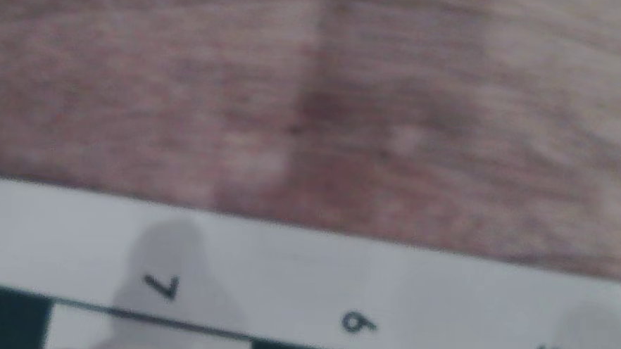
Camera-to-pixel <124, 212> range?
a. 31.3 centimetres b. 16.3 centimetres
b
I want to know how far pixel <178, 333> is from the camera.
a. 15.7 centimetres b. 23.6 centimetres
a
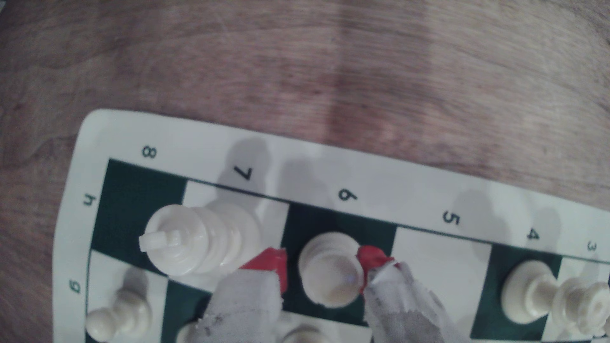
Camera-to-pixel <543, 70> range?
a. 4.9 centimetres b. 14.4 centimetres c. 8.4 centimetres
b
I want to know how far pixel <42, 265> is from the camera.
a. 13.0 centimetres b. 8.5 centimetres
a
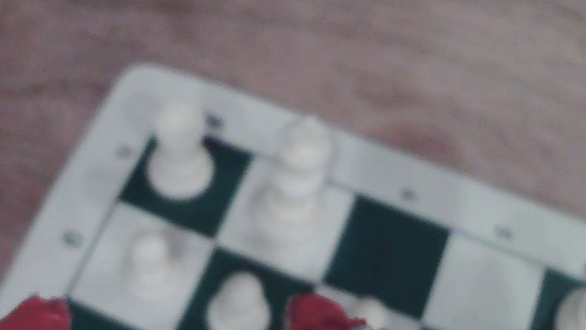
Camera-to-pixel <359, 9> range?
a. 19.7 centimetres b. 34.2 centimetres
b
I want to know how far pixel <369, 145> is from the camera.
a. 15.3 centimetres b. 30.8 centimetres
b
